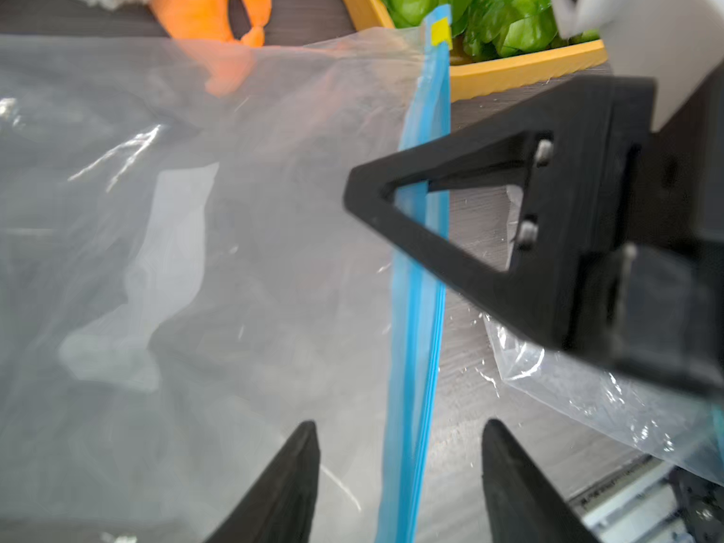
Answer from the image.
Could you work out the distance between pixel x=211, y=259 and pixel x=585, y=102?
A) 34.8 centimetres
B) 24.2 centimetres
B)
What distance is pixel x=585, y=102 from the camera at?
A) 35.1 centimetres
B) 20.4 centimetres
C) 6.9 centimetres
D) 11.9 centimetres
C)
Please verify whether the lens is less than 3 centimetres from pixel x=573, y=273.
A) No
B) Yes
A)
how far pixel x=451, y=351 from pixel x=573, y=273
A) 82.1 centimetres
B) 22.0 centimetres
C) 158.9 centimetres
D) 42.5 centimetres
B)
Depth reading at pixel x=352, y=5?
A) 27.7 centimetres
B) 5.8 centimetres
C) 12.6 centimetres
A)
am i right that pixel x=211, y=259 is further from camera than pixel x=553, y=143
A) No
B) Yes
B)
